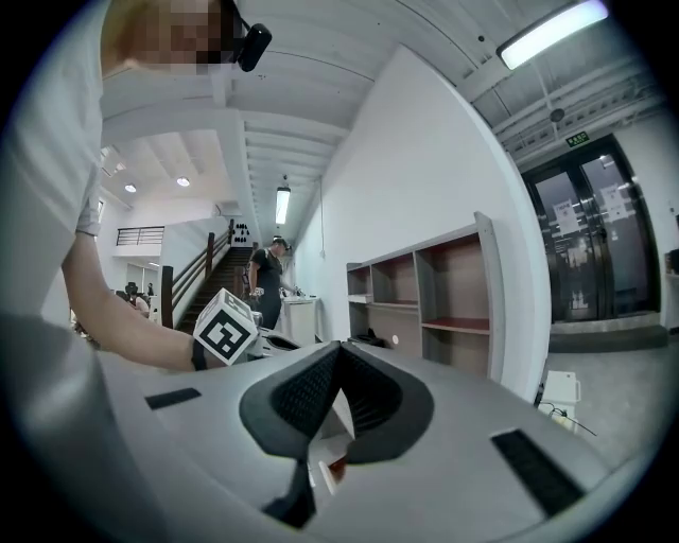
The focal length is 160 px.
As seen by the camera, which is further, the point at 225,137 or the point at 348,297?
the point at 225,137

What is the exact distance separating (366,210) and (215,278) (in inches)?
192.15

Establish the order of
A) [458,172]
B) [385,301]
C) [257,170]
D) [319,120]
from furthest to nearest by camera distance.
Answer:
[257,170]
[319,120]
[385,301]
[458,172]

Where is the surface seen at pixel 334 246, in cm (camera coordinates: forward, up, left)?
(179.8, 20.0, 7.5)

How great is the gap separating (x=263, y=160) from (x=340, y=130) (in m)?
1.299

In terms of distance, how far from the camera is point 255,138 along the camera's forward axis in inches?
63.56

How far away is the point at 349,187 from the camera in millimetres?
1475

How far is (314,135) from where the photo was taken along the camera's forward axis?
1703mm

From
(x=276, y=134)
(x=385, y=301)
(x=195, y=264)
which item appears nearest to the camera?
(x=385, y=301)

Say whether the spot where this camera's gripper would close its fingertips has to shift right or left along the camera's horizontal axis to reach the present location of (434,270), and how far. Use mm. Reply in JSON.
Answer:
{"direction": "right", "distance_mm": 399}

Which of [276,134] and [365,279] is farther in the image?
[276,134]

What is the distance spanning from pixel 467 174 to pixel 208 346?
874 mm

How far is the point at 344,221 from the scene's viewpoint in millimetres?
1574

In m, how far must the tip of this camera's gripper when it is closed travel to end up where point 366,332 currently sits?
1.123

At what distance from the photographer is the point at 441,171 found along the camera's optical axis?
0.591m

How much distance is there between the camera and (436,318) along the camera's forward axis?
1.897ft

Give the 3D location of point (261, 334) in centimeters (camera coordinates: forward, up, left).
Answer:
(25.6, -12.6, 14.3)

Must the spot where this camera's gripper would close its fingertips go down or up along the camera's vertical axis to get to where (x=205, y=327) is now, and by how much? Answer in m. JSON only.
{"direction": "down", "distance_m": 0.029}

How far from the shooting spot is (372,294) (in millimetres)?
844

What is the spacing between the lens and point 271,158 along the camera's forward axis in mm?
2006

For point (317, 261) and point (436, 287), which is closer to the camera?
point (436, 287)

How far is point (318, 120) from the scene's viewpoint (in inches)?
51.45

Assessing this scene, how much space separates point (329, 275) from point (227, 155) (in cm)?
200.8

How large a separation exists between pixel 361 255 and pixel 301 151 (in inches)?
71.57

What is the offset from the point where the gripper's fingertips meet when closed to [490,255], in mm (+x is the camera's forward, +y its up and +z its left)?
(253, 79, -432)

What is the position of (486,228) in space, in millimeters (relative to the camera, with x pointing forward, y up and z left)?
(381, 108, -437)

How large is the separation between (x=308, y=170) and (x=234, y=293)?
240.3cm
